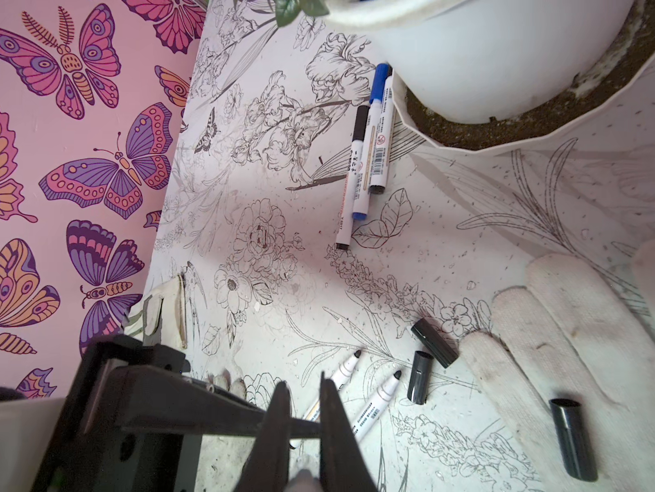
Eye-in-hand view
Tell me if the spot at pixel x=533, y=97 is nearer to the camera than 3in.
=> nope
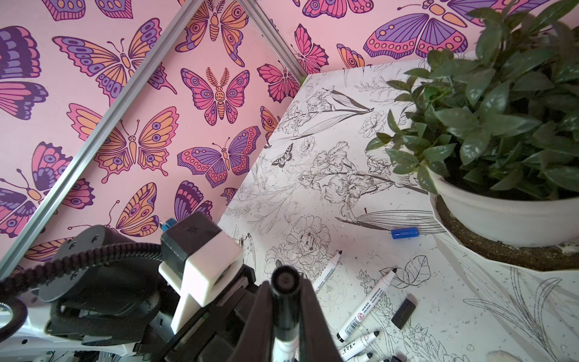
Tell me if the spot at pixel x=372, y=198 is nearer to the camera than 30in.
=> yep
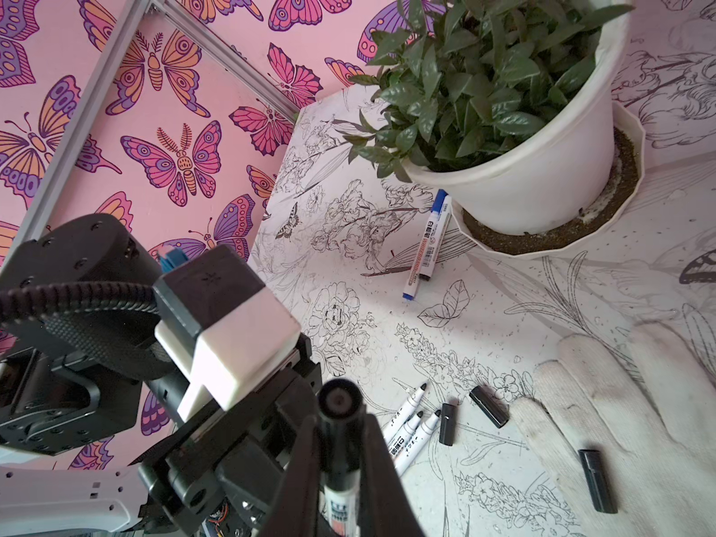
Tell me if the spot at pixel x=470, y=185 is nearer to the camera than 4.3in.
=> nope
